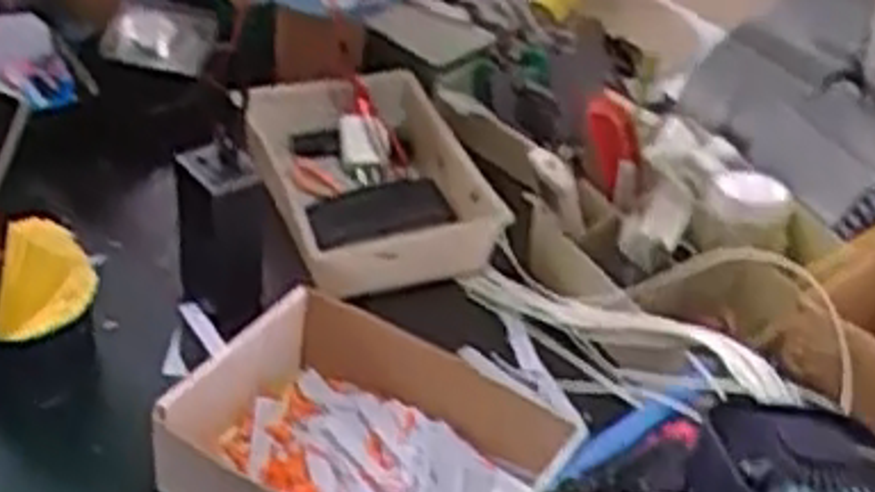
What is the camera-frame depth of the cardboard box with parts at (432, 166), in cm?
112.7
